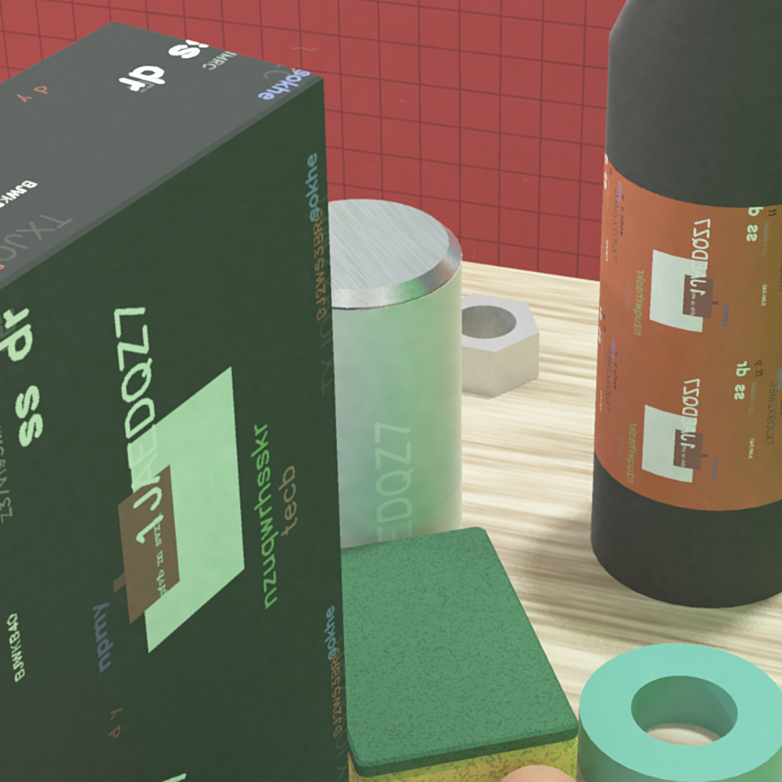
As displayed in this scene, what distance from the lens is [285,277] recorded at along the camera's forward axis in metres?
0.46

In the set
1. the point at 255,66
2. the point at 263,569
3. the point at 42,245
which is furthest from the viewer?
the point at 263,569

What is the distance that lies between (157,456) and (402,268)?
10.65 inches

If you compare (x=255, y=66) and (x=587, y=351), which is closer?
(x=255, y=66)

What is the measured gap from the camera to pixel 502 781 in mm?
650

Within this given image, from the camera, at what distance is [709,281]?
0.69m

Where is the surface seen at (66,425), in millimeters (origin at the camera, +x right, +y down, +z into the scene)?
(-59, 6, 413)

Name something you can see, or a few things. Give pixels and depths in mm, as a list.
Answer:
- nut (497, 345): 857 mm

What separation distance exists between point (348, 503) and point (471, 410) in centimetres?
13.6

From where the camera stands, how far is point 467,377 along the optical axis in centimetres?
86.4

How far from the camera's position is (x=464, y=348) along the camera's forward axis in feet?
2.81

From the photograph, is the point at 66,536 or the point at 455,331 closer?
the point at 66,536

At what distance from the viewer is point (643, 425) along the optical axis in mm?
727

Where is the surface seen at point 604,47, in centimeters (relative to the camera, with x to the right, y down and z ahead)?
(10.3, -16.5, 109.4)

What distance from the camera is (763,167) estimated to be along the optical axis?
0.67 m

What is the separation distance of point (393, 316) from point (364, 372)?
0.070 ft

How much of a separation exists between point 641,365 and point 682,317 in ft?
0.08

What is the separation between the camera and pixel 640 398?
0.72 metres
